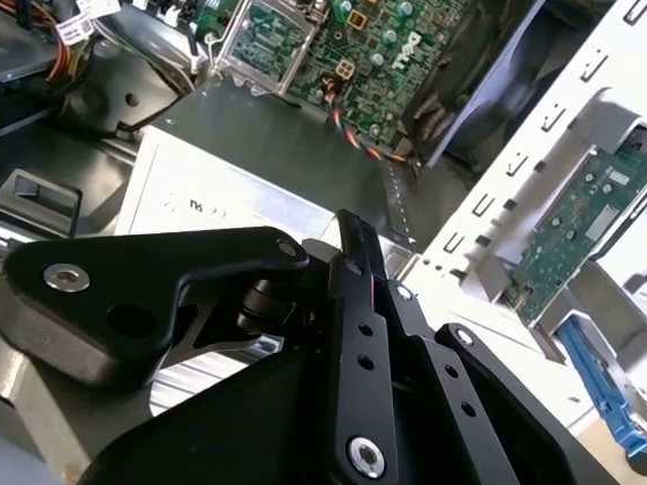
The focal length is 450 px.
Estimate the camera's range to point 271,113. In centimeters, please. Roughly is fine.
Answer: roughly 29 cm
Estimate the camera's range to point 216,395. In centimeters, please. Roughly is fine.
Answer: roughly 7 cm
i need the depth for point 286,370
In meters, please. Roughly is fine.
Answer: roughly 0.08 m
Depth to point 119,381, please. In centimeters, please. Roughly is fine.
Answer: roughly 7 cm
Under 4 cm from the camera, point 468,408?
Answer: nope
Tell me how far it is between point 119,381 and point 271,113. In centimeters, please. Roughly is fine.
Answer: roughly 25 cm
